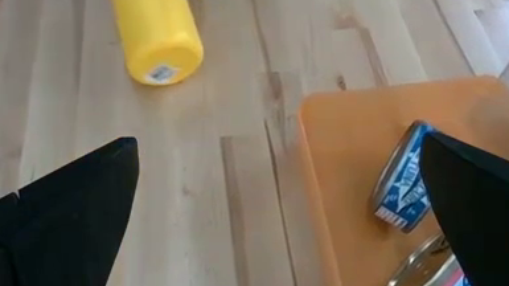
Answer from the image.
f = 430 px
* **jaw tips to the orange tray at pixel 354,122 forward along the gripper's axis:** 25.6 centimeters
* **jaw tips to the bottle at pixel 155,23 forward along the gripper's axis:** 27.9 centimeters
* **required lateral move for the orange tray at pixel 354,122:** Right
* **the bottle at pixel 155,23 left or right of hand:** Left
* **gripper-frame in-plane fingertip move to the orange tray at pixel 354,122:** 8.4 centimeters to the right; 11.3 centimeters down
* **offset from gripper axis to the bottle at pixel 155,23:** 9.4 centimeters to the left; 2.8 centimeters down
